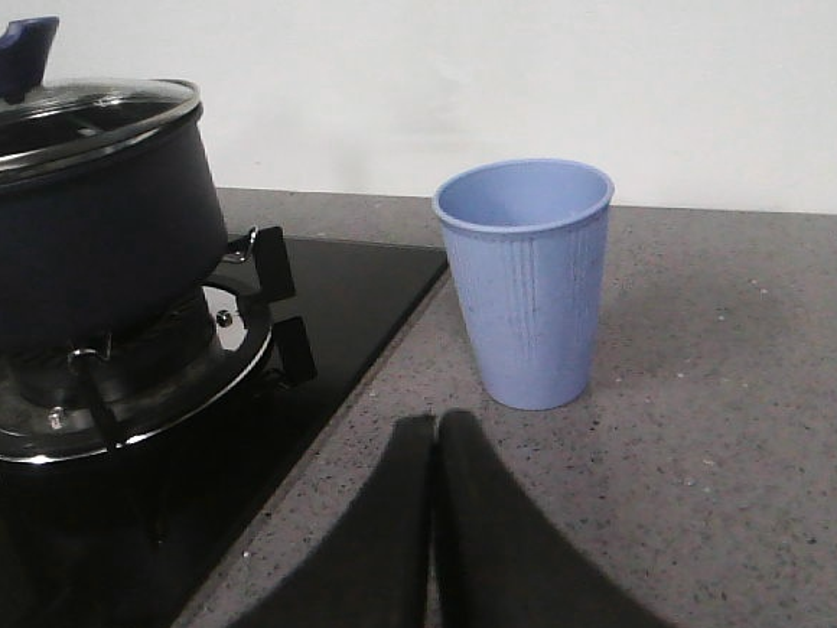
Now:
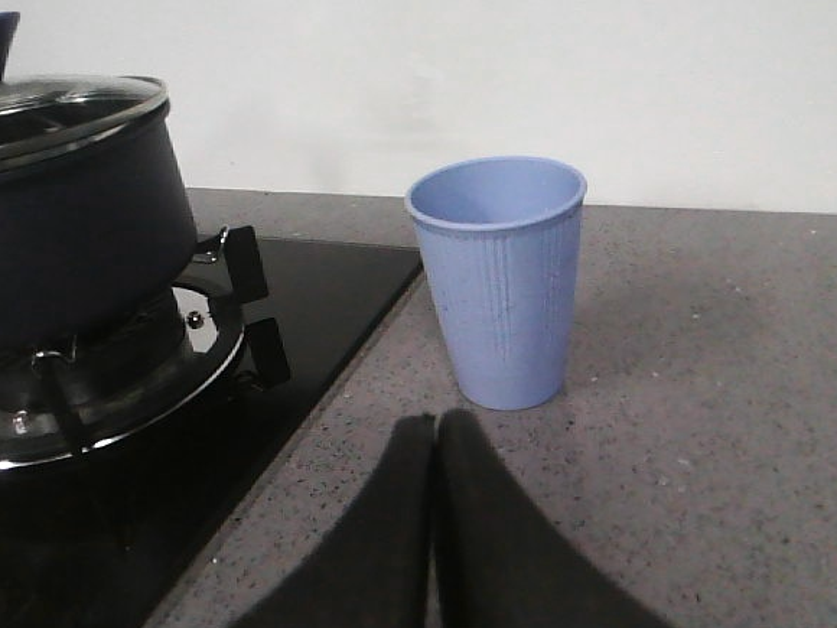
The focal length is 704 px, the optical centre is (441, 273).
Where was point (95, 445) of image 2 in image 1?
[129, 441]
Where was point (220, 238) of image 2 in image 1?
[249, 239]
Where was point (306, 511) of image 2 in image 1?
[334, 507]
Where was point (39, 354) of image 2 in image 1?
[76, 352]
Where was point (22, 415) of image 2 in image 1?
[58, 411]
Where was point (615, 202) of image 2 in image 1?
[639, 203]
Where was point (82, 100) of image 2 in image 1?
[118, 103]
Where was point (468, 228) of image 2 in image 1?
[495, 230]
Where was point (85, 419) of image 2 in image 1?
[119, 415]
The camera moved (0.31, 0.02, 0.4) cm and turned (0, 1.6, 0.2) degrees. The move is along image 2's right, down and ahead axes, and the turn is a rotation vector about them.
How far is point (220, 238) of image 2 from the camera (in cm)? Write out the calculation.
Match in image 1: (249, 239)
Lens distortion: small
Corrected for the turn = (249, 239) rotated by (0, -1.6, -0.2) degrees = (228, 239)
Disparity in x = 228 − 220 = 8 px, too small to triangulate
Estimated depth ≈ 41.3 cm
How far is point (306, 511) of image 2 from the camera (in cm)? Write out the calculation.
Match in image 1: (334, 507)
Lens distortion: small
Corrected for the turn = (334, 507) rotated by (0, -1.6, -0.2) degrees = (315, 508)
Disparity in x = 315 − 306 = 9 px, too small to triangulate
Estimated depth ≈ 30.6 cm
